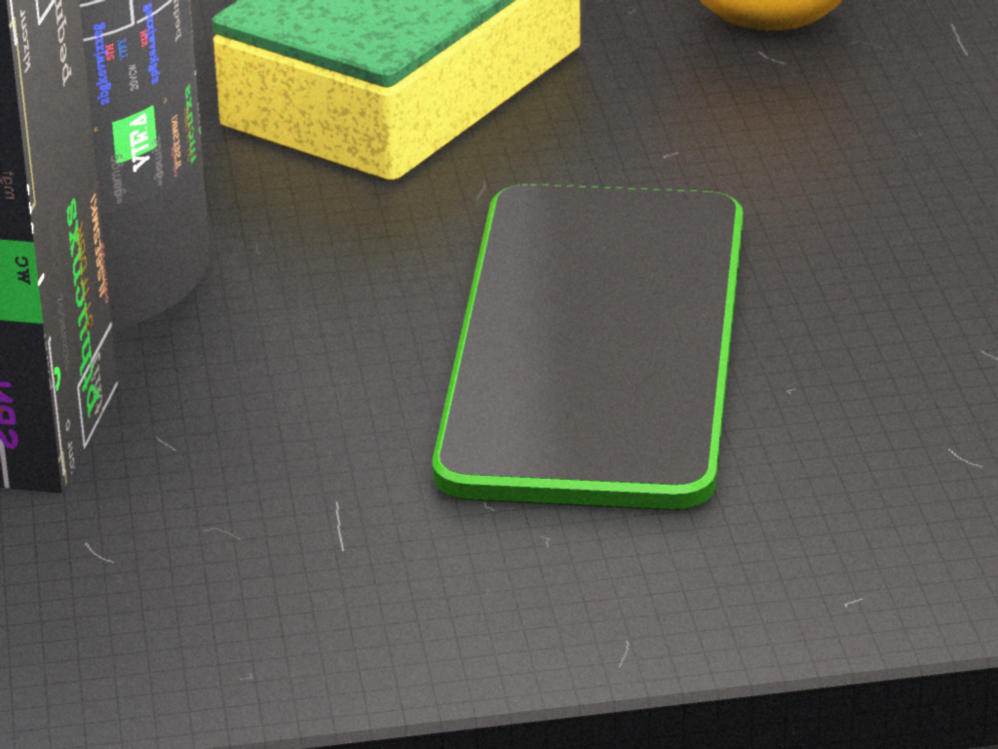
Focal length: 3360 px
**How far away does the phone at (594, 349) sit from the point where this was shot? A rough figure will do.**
about 0.97 m

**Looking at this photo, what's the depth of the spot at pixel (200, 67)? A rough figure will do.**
about 1.13 m

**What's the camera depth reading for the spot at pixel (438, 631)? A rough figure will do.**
about 0.87 m

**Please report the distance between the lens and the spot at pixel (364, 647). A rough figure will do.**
about 0.87 m

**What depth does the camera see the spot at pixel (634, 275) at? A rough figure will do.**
about 1.00 m

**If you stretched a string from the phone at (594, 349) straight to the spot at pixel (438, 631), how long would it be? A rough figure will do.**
about 0.13 m

